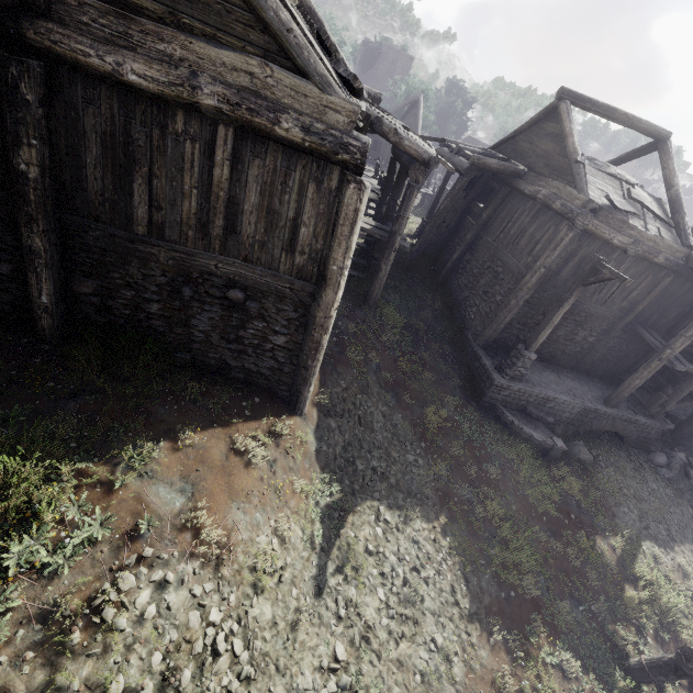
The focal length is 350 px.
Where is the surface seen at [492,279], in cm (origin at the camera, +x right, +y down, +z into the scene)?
(605, -278, 1454)

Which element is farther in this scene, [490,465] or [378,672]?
[490,465]

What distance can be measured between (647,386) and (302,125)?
1773cm

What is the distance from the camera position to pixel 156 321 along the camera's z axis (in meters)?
6.92

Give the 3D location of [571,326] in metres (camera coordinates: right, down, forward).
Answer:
(9.10, -0.81, 14.17)

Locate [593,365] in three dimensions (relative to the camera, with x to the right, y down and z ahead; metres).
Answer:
(10.98, 0.82, 15.57)

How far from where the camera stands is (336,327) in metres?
10.9

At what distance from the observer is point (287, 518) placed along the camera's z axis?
22.5 feet

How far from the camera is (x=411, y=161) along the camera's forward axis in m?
10.4

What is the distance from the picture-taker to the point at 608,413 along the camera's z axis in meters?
13.4

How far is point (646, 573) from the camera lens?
10.4 metres

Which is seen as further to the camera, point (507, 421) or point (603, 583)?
point (507, 421)

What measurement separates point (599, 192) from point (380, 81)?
44.8 m

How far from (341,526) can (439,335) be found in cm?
923

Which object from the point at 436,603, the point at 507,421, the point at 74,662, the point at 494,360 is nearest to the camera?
the point at 74,662

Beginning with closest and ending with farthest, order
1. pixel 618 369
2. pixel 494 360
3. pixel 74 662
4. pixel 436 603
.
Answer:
pixel 74 662, pixel 436 603, pixel 494 360, pixel 618 369

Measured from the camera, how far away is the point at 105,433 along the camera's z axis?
5.66m

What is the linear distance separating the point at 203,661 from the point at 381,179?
1835 centimetres

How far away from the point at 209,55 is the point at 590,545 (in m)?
14.7

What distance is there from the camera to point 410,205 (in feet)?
34.9

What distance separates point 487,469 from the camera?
11.0m

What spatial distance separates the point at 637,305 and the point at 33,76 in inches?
717
